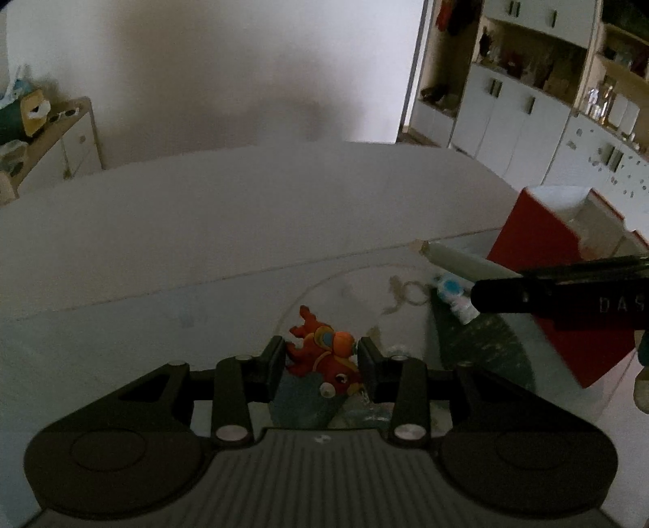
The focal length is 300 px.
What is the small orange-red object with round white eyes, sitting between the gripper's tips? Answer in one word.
Toy
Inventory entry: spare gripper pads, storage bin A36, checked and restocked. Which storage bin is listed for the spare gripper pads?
Bin A36
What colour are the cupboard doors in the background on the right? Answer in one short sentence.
The cupboard doors are white.
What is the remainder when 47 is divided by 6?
The remainder is 5
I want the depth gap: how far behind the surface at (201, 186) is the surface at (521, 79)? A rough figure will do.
134 cm.
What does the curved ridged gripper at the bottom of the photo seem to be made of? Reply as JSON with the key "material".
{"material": "plastic"}
